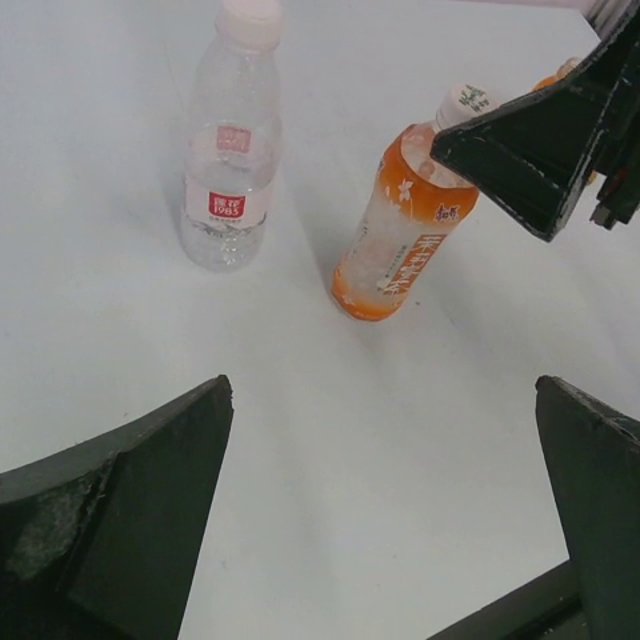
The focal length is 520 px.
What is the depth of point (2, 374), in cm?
35.6
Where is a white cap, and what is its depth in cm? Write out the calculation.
Location: (252, 23)
Endpoints: (215, 25), (282, 25)
Size in pixels = 282 - 215 = 67 px
Real size ≈ 3.4 cm
Distance from the camera = focal length × real size / size in pixels = 520 × 3.4 / 67 = 26.4 cm
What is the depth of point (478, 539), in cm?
40.5
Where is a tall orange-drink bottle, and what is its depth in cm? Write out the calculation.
Location: (420, 200)
Endpoints: (375, 185), (460, 220)
Size in pixels = √((460 - 375)² + (220 - 185)²) = 92 px
Real size ≈ 6.0 cm
Distance from the camera = focal length × real size / size in pixels = 520 × 6.0 / 92 = 33.9 cm
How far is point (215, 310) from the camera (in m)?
0.425
